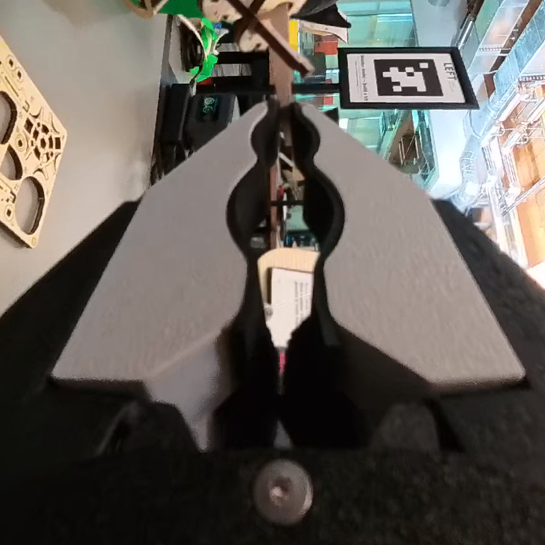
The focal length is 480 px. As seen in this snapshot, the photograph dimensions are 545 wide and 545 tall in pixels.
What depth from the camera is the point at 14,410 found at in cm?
6.8

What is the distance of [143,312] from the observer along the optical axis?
0.254 ft

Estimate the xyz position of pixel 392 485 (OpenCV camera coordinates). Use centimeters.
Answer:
(1.3, 2.1, 5.6)

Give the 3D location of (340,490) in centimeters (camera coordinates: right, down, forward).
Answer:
(0.7, 2.1, 5.6)

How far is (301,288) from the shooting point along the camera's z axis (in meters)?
0.551

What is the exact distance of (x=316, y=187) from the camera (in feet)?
0.329

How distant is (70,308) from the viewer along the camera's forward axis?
7.8 cm

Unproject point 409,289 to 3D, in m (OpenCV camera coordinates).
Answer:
(0.022, 0.001, 0.079)

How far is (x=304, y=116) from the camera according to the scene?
117 millimetres

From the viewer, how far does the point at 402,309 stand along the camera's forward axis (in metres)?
0.076

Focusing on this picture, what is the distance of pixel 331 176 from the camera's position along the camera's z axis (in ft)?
0.327

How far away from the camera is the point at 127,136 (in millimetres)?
467
